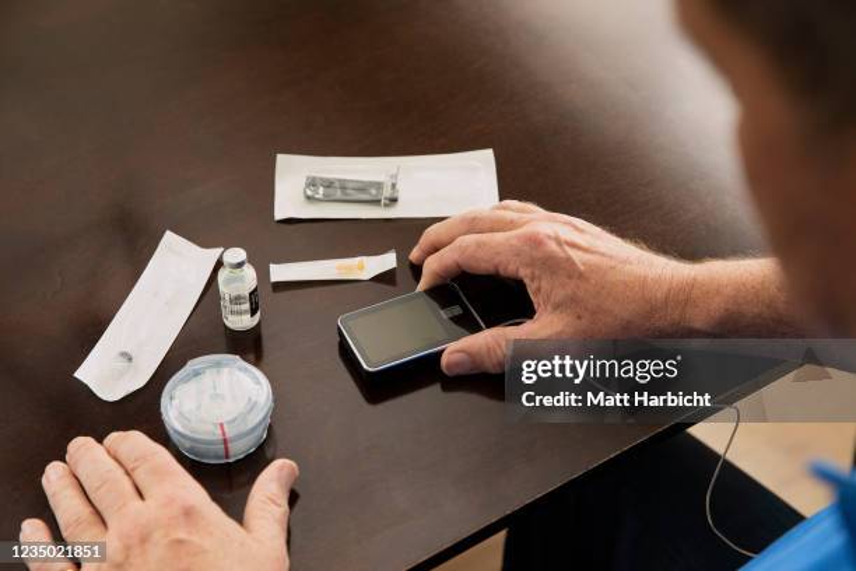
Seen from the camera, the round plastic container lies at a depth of 83.9 centimetres.
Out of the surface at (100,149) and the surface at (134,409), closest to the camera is the surface at (134,409).
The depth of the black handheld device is 89.2 centimetres.
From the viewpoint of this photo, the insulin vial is 87.8 centimetres away.
